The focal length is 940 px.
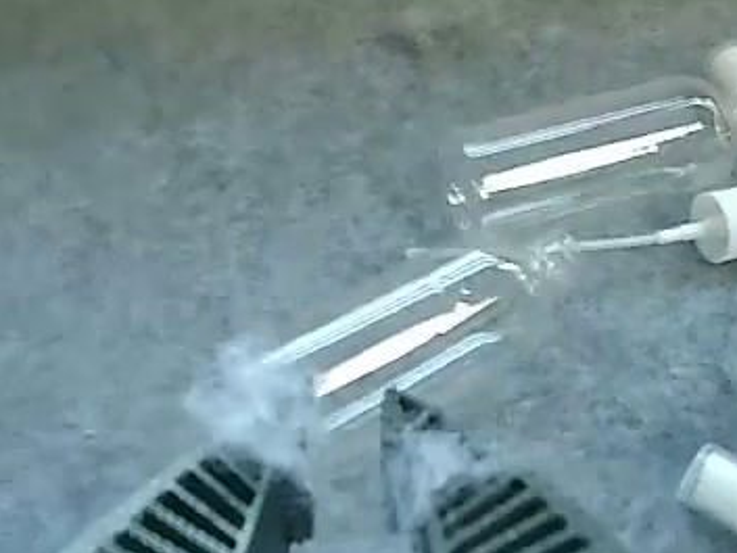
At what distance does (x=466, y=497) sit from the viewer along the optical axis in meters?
0.110

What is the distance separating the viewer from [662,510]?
0.245 meters

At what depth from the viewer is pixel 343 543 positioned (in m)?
0.249

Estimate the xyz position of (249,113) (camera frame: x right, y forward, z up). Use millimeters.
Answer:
(-45, 352, 61)

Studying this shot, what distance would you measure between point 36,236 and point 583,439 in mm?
195

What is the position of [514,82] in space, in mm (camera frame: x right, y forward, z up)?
(54, 347, 72)

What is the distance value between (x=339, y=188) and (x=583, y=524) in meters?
0.233

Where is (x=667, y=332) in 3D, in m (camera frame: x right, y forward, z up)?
(0.088, 0.277, -0.017)

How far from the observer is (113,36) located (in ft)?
1.271

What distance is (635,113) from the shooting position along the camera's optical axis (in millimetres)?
331

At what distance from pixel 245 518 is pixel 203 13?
32.1cm

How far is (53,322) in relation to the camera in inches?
11.92

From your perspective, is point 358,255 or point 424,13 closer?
point 358,255

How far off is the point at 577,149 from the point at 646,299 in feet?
0.215

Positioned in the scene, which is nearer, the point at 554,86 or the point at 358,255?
the point at 358,255

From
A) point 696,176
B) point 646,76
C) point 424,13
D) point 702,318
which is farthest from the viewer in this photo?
point 424,13

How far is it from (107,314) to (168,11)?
154 millimetres

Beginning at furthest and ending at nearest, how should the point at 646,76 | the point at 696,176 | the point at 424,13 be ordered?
1. the point at 424,13
2. the point at 646,76
3. the point at 696,176

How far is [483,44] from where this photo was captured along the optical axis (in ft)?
1.187

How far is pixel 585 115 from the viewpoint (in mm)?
333

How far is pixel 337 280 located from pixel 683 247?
10.9 centimetres

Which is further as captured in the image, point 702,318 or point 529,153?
point 529,153

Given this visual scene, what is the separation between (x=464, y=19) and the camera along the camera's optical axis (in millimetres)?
371
